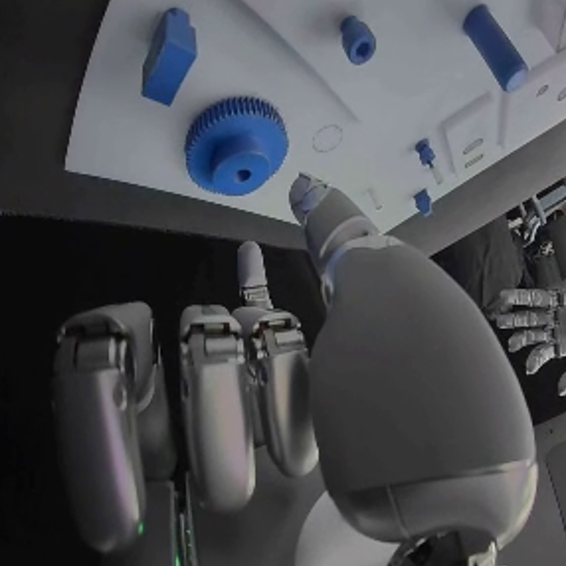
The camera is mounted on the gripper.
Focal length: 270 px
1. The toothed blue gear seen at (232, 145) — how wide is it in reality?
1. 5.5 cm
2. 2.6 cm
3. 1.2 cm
1
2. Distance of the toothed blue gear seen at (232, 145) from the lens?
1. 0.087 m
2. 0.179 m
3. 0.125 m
3
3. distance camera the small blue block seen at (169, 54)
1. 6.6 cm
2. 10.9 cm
1
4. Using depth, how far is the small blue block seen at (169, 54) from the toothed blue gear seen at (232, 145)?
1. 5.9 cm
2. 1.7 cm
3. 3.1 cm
1
